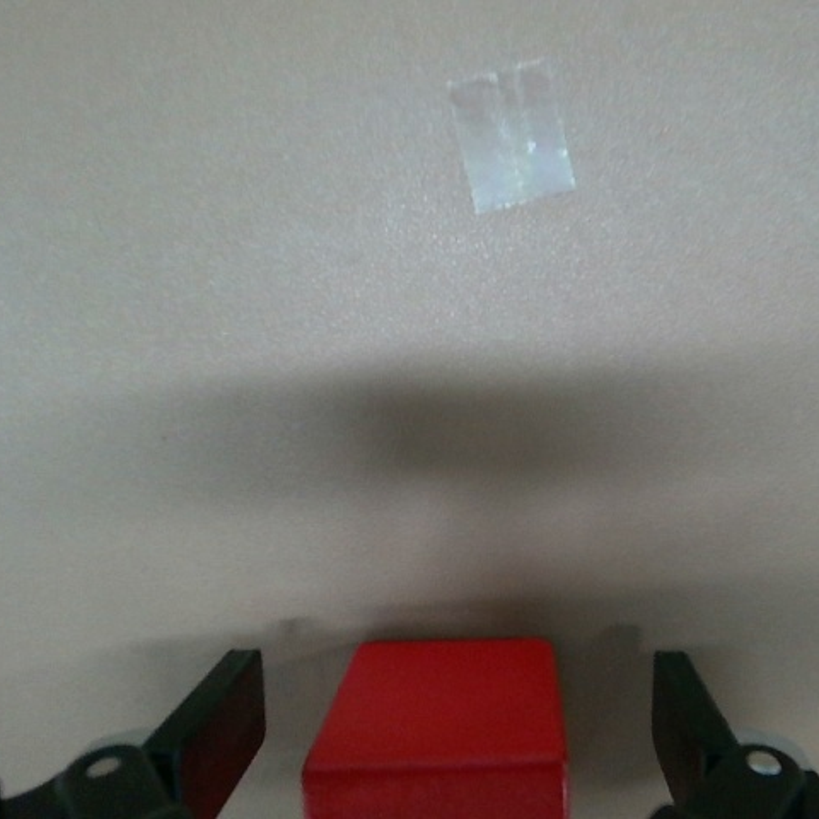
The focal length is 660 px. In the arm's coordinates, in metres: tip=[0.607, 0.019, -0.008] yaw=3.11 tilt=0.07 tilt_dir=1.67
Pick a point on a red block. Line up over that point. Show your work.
Red block: pixel (437, 726)
Going straight down, the gripper lands at: (460, 667)
Error right in the picture ≈ -0.002 m
Error up in the picture ≈ 0.005 m, ignoring height (the point only appears below the landing spot because of the viewpoint)
Picture right, in the arm's axes = (cos(yaw), sin(yaw)) = (cos(3.11), sin(3.11)) = (-1.000, 0.032)
Picture up, in the arm's axes = (-sin(yaw), cos(yaw)) = (-0.032, -1.000)
Move = error right × picture right + error up × picture up = -0.002 × (-1.000, 0.032) + 0.005 × (-0.032, -1.000) = (0.002, -0.005) m
Target = tip + move = (0.607, 0.019) + (0.002, -0.005) = (0.609, 0.014) m
Length of the move = √(0.002² + (-0.005)²) = 0.005 m
Lined up already (within 0.02 m)? 0.005 < 0.02, so yes
